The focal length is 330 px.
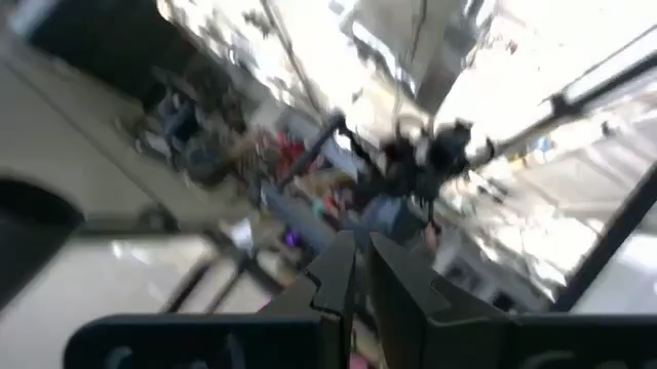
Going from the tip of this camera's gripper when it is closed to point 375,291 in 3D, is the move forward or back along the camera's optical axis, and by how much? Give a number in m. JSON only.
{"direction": "back", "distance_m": 0.021}

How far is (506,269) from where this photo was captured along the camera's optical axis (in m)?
3.806

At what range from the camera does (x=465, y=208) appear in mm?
3980

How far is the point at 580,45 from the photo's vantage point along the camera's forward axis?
223.6cm

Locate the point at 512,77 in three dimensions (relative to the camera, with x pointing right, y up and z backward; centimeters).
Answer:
(145.2, 88.5, -264.1)

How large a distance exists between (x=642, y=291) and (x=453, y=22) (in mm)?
2788

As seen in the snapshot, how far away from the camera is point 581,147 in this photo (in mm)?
2756

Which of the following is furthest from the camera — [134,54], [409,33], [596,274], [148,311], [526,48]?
[134,54]

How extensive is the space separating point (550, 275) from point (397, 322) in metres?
4.395

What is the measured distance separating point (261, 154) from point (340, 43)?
5.135ft

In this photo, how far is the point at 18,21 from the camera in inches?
119.37

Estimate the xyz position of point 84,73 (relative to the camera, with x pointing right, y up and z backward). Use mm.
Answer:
(-2647, 1230, -3526)

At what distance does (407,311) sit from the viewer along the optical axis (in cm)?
6.6

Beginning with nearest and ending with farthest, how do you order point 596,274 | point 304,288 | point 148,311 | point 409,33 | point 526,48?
point 304,288, point 148,311, point 596,274, point 526,48, point 409,33

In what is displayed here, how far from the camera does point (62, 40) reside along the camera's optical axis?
3.257m

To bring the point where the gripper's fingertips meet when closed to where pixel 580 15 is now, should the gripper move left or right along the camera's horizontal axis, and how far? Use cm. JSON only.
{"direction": "right", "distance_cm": 158.8}

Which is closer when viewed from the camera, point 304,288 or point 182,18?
point 304,288

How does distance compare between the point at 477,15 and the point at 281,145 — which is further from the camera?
the point at 281,145

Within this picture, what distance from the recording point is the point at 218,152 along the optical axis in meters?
3.716

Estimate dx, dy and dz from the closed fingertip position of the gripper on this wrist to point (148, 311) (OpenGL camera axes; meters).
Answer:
(-0.243, -0.138, -0.309)

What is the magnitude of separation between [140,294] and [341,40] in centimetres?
337.7

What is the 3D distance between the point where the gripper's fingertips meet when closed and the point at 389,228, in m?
0.724

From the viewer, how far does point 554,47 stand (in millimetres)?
2349

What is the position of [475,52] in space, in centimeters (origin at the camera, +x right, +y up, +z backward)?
(118.4, 110.8, -270.7)

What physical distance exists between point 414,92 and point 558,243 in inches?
89.96

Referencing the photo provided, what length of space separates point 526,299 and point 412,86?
2725mm

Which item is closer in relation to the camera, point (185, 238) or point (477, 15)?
point (185, 238)
